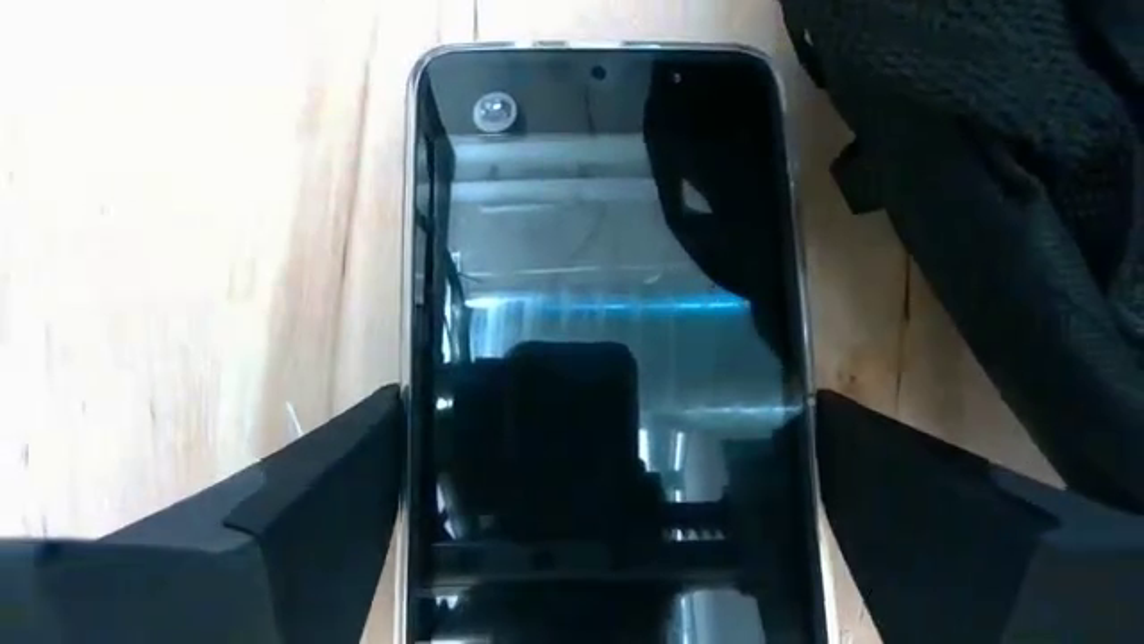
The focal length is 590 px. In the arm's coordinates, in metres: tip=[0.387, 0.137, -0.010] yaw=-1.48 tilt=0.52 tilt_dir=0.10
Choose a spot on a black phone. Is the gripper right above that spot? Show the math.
Black phone: pixel (608, 322)
Where the gripper would land: (627, 423)
Error right in the picture ≈ -0.003 m
Error up in the picture ≈ 0.018 m
Picture right, in the arm's axes = (cos(yaw), sin(yaw)) = (cos(-1.48), sin(-1.48)) = (0.091, -0.996)
Picture up, in the arm's axes = (-sin(yaw), cos(yaw)) = (0.996, 0.091)
Move = error right · picture right + error up · picture up = -0.003 · (0.091, -0.996) + 0.018 · (0.996, 0.091) = (0.018, 0.005) m
New position = tip + move = (0.387, 0.137) + (0.018, 0.005) = (0.405, 0.142) m
Length of the move = √(0.018² + 0.005²) = 0.019 m
Lined up (within 0.02 m)? 0.019 < 0.02, so yes
